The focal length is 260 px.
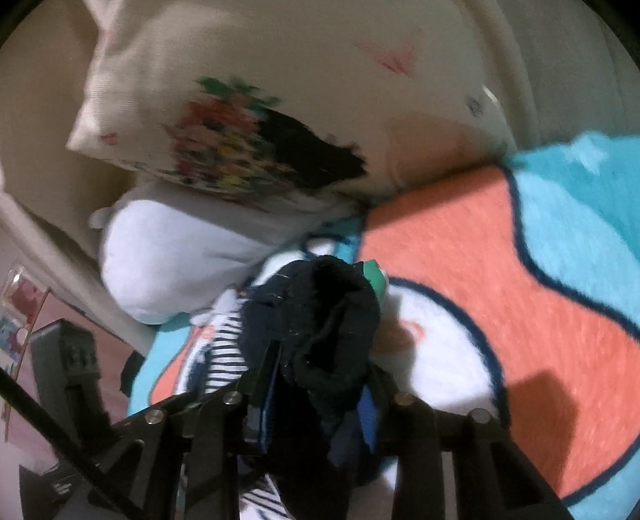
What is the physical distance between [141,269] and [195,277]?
0.079 m

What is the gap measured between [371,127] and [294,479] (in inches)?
7.91

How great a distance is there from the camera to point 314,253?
0.252 meters

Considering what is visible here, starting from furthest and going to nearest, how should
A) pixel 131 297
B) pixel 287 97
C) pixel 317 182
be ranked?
pixel 131 297, pixel 317 182, pixel 287 97

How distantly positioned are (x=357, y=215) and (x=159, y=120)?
0.636ft

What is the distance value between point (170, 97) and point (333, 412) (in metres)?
0.202

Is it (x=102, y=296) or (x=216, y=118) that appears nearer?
(x=216, y=118)

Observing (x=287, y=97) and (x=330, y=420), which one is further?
(x=287, y=97)

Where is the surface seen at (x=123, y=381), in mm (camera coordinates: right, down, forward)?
(-875, 521, 818)

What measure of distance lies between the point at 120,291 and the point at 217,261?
197 mm

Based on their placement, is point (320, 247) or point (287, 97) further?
point (320, 247)

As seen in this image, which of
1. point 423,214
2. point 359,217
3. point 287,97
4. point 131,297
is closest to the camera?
point 287,97

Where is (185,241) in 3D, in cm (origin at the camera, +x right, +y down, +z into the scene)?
(-14.6, -2.3, 25.8)

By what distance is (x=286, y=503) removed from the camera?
0.254 feet

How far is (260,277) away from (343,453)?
228 millimetres

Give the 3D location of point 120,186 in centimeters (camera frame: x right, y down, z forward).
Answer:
(-36.6, -14.5, 36.5)

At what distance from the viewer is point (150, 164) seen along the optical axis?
0.200m

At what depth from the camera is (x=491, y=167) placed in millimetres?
177

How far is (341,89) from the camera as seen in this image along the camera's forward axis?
0.129 metres

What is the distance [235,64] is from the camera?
110mm

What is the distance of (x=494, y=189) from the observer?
0.535ft

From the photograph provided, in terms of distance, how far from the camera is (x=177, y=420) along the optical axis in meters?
0.064

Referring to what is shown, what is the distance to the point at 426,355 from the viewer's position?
0.132 metres
